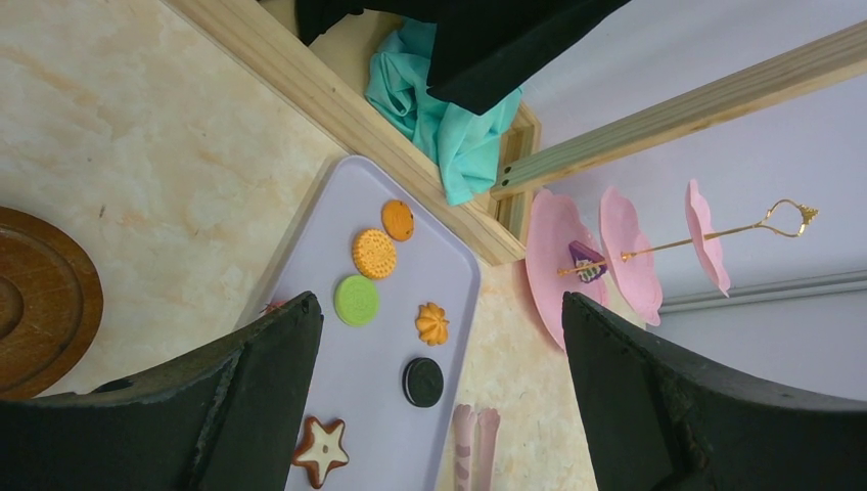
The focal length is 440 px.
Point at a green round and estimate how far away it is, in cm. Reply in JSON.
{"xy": [356, 297], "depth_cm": 39.2}
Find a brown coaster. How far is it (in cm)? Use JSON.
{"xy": [49, 278], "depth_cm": 24.2}
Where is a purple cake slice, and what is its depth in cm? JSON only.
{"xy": [585, 256], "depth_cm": 73.5}
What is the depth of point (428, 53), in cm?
46.3
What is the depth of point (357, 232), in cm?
41.6
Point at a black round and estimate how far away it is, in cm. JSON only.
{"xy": [422, 373], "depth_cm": 42.3}
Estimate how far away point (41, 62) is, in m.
0.27
